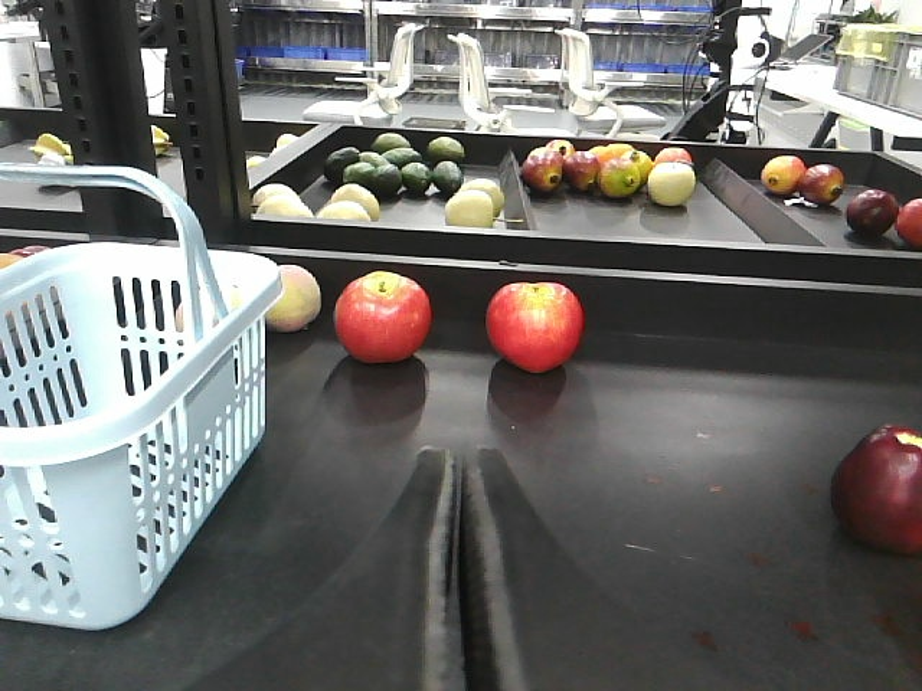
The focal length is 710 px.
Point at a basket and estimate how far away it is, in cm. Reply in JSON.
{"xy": [133, 413], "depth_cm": 35.8}
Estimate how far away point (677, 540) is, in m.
0.509
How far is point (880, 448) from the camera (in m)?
0.484
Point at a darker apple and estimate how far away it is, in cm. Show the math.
Pixel: (879, 478)
Opposite edges: (876, 429), (876, 547)
Size in pixels = 547 − 429 = 118 px
Physical size ≈ 8.0 cm
Depth = focal length × physical size ÷ size in pixels = 710 × 8.0 ÷ 118 = 48.1 cm
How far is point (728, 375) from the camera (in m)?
0.743
